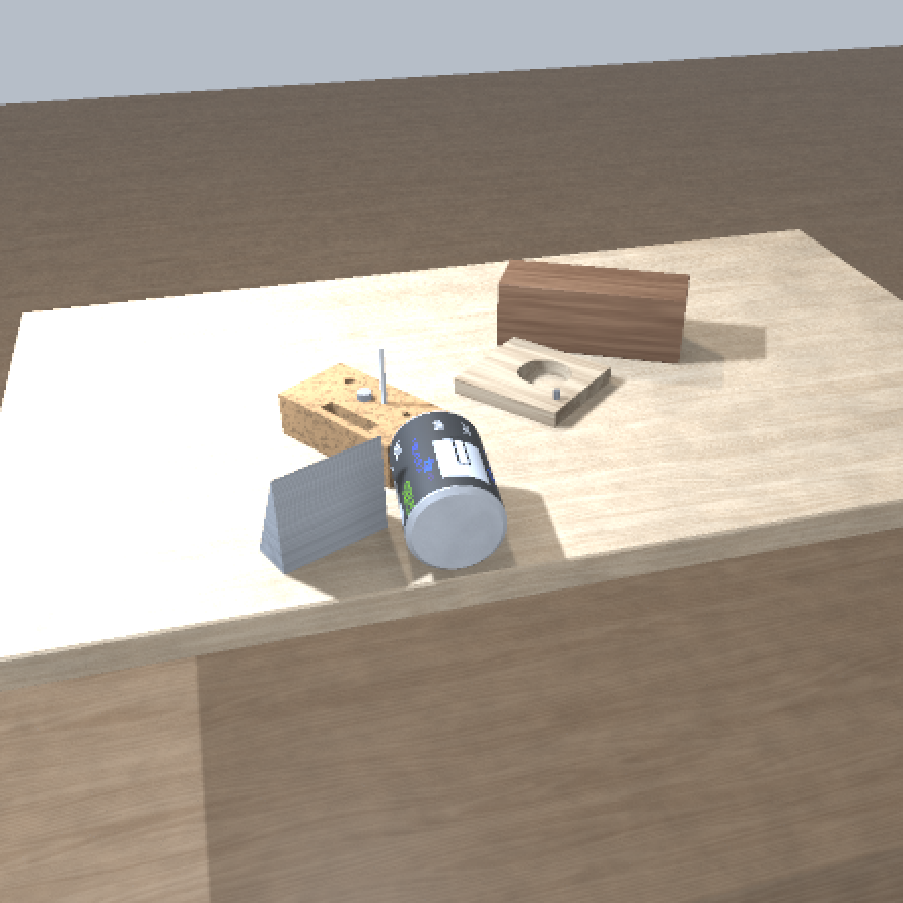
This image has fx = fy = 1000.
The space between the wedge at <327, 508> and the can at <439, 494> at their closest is 0.8cm.
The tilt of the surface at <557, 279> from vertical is 89°.
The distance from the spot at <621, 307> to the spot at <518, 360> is 11.2cm.
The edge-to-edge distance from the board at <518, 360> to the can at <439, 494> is 11.0cm.
